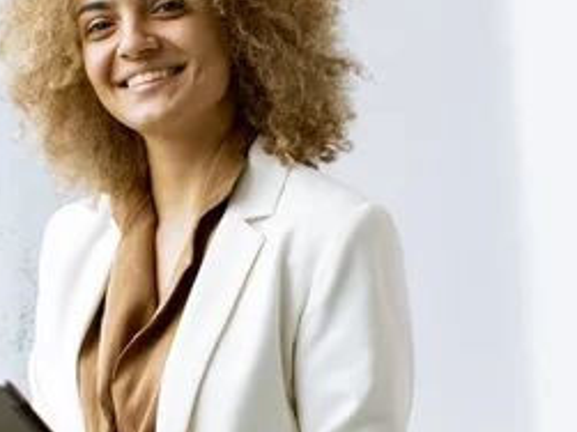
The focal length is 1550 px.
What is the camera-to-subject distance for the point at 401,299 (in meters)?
1.65

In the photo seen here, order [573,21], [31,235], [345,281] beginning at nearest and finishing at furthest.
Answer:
[345,281] < [31,235] < [573,21]

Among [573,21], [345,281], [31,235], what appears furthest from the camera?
[573,21]

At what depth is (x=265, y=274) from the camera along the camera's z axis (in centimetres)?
163

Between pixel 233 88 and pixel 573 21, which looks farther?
pixel 573 21

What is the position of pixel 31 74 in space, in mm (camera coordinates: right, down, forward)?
(-308, -169, 1872)

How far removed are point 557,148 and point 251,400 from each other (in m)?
2.66

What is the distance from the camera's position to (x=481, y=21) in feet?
13.6

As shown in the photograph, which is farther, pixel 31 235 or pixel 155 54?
pixel 31 235

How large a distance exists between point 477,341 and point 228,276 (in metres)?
2.63

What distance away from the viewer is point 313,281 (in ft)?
5.32

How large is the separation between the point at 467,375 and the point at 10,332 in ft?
6.67

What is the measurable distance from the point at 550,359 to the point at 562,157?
1.80ft

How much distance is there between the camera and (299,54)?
177 cm

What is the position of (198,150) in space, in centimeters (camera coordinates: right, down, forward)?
(-10, -7, 177)

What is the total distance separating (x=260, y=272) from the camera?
1.64m

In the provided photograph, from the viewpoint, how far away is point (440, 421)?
4245 millimetres

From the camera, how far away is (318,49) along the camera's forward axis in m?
1.80

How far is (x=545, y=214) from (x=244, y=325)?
263 cm

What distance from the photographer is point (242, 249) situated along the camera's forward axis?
1.66m

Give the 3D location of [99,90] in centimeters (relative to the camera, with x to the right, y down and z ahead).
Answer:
(-21, -14, 174)

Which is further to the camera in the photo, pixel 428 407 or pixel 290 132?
pixel 428 407

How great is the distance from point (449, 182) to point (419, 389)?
0.58 meters
